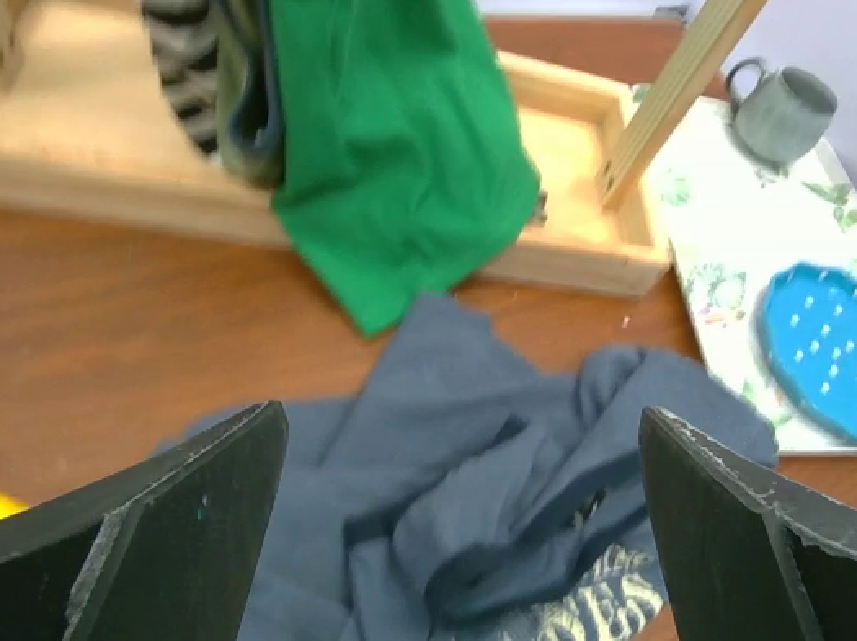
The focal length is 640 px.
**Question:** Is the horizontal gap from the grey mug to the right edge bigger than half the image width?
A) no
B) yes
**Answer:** A)

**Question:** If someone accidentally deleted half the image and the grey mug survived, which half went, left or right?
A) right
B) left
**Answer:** B)

